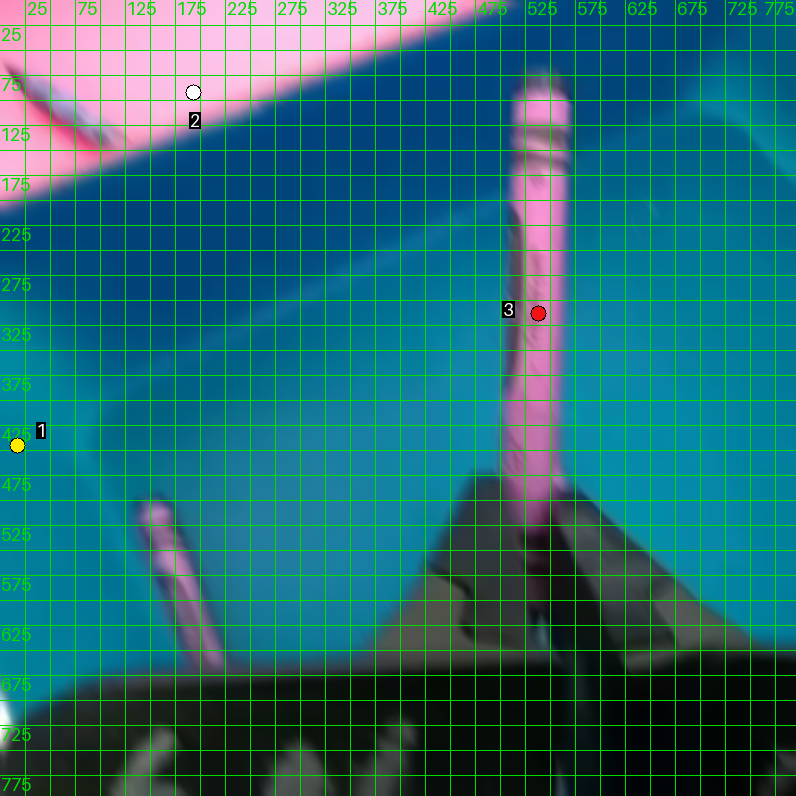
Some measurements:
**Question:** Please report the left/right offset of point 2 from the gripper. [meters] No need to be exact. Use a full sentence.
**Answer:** The lateral move that lines the hand up with point 2 is 0.10m left.

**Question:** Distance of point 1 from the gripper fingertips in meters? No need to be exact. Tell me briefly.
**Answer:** Measured from the fingertips, point 1 is 0.12m away.

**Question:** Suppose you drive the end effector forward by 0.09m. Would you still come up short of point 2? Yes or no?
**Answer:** Yes.

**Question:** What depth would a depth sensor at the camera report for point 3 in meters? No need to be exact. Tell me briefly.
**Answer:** The camera is separated from point 3 by 0.10m.

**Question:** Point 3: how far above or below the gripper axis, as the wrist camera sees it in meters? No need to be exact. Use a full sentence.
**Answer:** In the wrist view, the vertical jog that puts the tool tip in line with point 3 is 0.03m up.

